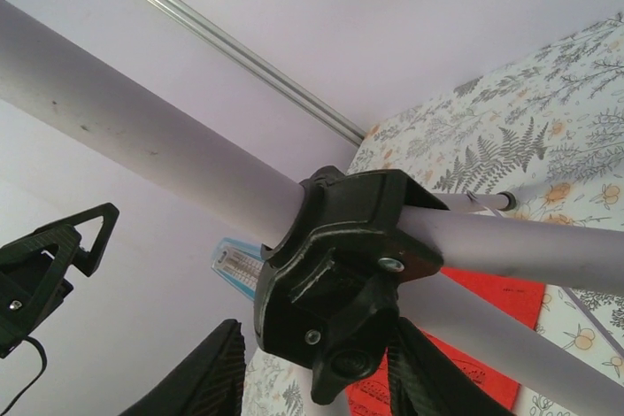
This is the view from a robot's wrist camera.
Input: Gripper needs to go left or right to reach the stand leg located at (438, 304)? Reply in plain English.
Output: The stand leg located at (438, 304) is positioned to the gripper's right.
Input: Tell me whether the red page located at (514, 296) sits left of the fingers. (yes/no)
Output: no
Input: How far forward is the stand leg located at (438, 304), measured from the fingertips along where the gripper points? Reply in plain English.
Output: Measured along the approach axis, the fingertips are short of the stand leg located at (438, 304) by 0.9 in.
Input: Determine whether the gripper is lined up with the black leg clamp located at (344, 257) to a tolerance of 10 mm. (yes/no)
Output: no
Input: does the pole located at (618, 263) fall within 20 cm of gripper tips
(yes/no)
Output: yes
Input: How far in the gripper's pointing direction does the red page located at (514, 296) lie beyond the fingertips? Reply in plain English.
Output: Along the gripper's pointing direction, the red page located at (514, 296) lies ahead of the fingertips by 7.4 in.
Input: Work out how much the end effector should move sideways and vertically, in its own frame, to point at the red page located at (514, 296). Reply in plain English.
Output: Aligning the claw with the red page located at (514, 296) in the tool frame takes 6.5 in right and 5.2 in down.
